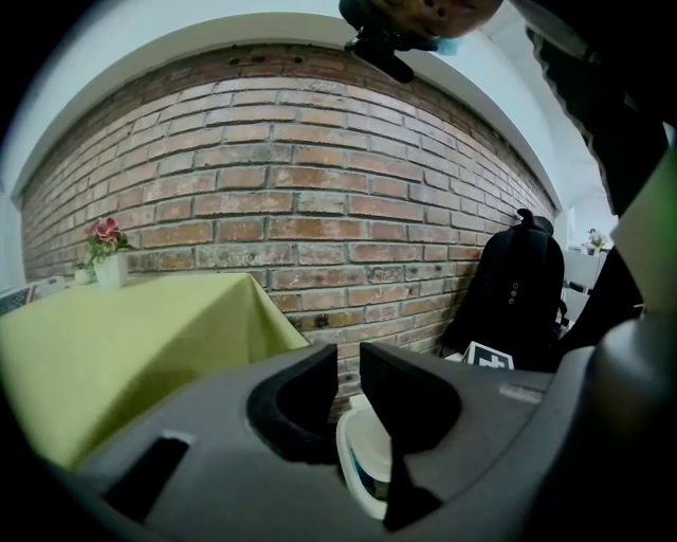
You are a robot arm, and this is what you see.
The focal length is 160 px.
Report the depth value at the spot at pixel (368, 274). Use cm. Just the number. 41.5
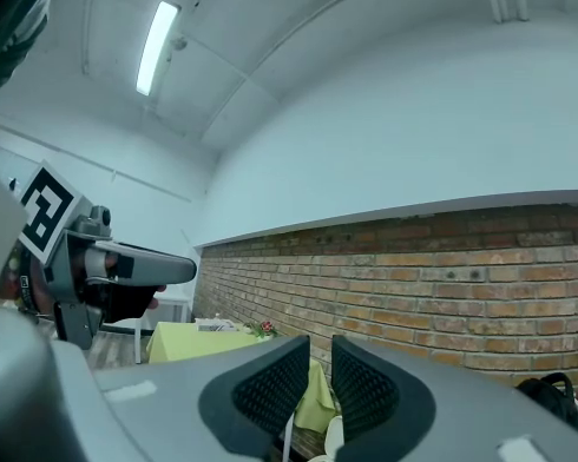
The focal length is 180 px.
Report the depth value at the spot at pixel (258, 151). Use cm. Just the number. 171.6
